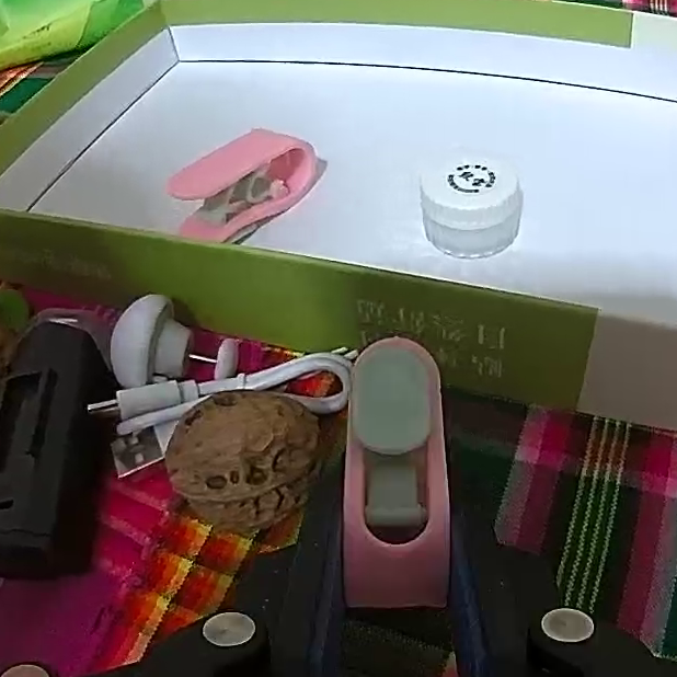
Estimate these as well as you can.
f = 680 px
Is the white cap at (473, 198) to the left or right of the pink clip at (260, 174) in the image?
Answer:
Right
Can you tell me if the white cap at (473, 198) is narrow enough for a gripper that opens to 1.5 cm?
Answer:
No
